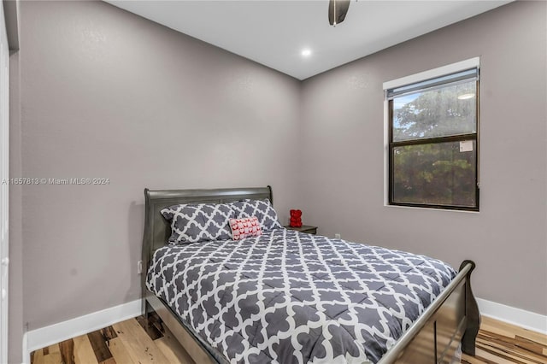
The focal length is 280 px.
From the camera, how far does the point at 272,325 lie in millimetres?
1257

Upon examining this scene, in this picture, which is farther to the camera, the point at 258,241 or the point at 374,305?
the point at 258,241

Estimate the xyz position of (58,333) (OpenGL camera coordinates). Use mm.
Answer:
(-1622, -1145, -2113)

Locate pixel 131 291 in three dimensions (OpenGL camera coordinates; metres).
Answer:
(-1.26, -0.98, -2.49)

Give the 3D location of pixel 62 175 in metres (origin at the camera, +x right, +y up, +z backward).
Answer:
(-1.61, 0.05, -2.14)

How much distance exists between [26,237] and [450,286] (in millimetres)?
2793

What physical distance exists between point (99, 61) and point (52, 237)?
4.76ft

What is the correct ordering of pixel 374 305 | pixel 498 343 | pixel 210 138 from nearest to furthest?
pixel 374 305, pixel 498 343, pixel 210 138

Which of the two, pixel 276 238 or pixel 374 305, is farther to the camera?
pixel 276 238

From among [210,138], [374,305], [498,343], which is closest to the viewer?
[374,305]

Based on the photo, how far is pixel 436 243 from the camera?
2803 mm

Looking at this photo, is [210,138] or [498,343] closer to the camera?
[498,343]

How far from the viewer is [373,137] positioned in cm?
325

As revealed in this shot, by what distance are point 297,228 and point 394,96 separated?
1.90m

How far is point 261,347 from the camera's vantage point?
1258 millimetres

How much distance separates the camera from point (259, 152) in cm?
355

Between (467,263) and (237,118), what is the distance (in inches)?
102

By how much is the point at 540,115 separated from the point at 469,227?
1069 mm

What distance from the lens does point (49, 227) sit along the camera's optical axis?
208 cm

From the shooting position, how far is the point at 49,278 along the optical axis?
208 centimetres

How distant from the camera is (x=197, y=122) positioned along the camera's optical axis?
2932 millimetres

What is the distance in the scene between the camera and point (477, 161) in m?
2.58

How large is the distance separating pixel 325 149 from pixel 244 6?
197cm
